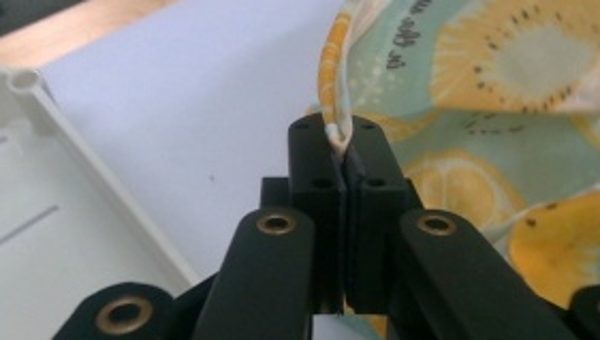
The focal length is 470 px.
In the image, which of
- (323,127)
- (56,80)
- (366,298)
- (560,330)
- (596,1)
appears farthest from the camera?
(56,80)

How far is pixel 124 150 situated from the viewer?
0.26m

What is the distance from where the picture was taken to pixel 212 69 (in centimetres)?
29.4

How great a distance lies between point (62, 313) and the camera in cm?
20.6

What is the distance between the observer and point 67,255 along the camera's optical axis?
22.0 cm

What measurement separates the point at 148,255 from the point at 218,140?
0.254 ft

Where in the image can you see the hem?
(336, 86)

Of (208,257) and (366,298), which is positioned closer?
(366,298)

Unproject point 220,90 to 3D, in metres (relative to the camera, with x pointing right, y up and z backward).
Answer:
(-0.049, 0.049, -0.285)

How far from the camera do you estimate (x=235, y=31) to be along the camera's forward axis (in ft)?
1.03

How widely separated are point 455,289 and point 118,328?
0.04 metres

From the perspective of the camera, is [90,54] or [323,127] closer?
[323,127]

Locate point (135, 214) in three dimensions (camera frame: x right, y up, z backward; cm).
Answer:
(-6.9, -1.9, -19.5)

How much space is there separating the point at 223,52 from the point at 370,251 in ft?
0.80

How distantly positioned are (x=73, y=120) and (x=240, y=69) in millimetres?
103

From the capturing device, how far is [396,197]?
0.280 feet

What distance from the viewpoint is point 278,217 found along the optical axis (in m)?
0.08

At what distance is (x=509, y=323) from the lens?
5.6cm
